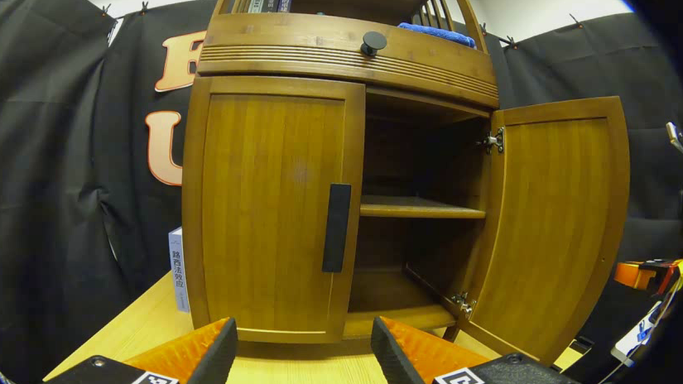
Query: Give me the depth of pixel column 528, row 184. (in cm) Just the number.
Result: 36.8
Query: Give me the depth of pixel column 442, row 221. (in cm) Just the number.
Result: 65.0
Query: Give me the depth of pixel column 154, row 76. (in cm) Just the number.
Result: 76.6
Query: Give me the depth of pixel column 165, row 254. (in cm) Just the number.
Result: 89.2
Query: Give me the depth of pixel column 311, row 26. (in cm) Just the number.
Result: 37.4
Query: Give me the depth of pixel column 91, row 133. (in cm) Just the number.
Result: 63.9
